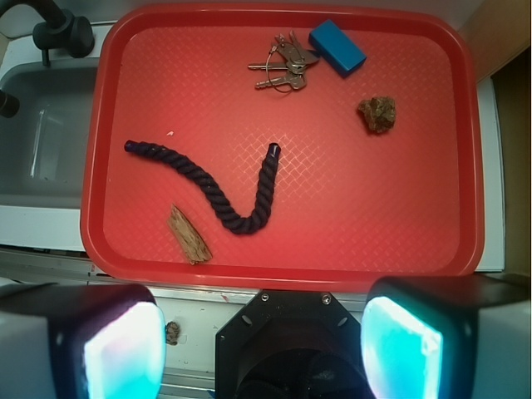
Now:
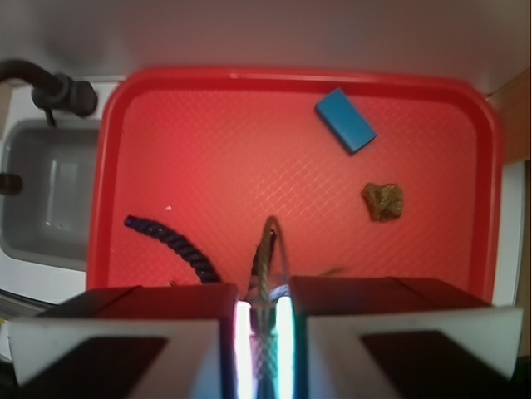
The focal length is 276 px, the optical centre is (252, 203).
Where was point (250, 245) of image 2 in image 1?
[254, 163]
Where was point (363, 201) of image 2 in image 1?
[359, 117]
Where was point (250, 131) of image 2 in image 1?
[249, 59]
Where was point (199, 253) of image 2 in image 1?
[202, 170]
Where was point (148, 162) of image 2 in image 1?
[148, 90]
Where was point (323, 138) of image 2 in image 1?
[318, 64]
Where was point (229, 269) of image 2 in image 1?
[234, 188]
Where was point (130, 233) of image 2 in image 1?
[128, 159]
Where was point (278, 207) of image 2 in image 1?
[279, 125]
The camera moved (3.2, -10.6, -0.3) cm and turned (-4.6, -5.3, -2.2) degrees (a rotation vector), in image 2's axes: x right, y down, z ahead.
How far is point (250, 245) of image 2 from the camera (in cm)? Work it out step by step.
Same point in image 1: (254, 163)
Lens distortion: small
With the camera's turn undone = (254, 163) rotated by (4.6, 5.3, 2.2) degrees = (282, 140)
Disparity in y = 140 - 245 = -105 px
Pixels from centre = 140 - 203 = -63 px
Depth = (focal length * move down - pixels from centre * move ahead) / disparity = (276 * (-10.6) - (-63) * (-0.3)) / (-105) = (-2925.6 - 18.9) / (-105) = -2944.5 / (-105) = 28.0 cm
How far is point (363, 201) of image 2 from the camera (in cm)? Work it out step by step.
Same point in image 1: (359, 117)
Lens distortion: small
With the camera's turn undone = (359, 117) rotated by (4.6, 5.3, 2.2) degrees = (397, 93)
Disparity in y = 93 - 201 = -108 px
Pixels from centre = 93 - 203 = -110 px
Depth = (focal length * move down - pixels from centre * move ahead) / disparity = (276 * (-10.6) - (-110) * (-0.3)) / (-108) = (-2925.6 - 33) / (-108) = -2958.6 / (-108) = 27.4 cm
